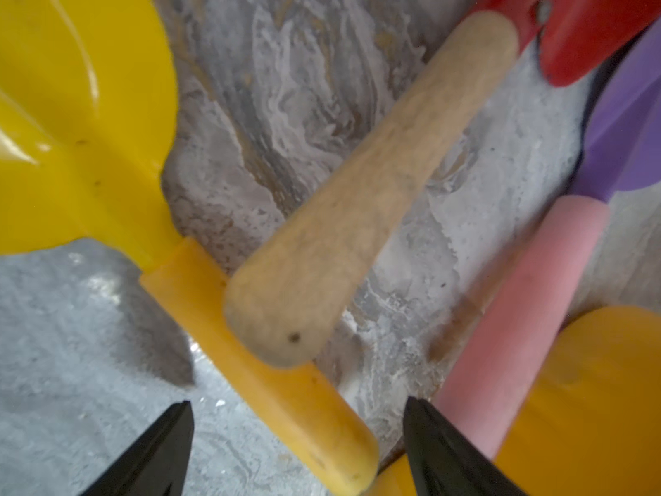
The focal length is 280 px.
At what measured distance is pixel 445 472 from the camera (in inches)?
2.86

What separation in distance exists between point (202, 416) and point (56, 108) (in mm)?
103

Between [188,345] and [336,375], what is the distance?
0.065 m

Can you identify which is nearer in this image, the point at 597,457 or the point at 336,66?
the point at 336,66

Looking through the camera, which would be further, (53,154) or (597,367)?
(597,367)

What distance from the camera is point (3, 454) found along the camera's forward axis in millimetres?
78

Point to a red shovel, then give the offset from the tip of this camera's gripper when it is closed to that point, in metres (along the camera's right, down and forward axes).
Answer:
(578,38), offset (0.085, -0.111, 0.001)

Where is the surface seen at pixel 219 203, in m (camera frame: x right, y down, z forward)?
(-0.032, -0.012, 0.076)

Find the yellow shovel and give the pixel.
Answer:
(115, 184)

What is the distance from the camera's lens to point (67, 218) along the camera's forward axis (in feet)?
0.196

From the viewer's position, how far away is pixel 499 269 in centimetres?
13.6

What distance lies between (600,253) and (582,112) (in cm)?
7.9

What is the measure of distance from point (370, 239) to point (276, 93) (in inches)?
1.77

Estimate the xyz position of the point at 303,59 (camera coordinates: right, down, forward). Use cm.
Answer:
(-0.7, -4.5, 7.2)

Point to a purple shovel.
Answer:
[647,107]

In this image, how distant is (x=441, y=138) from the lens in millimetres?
64

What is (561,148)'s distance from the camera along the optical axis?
12.0 cm

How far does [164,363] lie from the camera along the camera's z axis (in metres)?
0.088

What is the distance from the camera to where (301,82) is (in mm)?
73

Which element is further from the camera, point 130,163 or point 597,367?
point 597,367
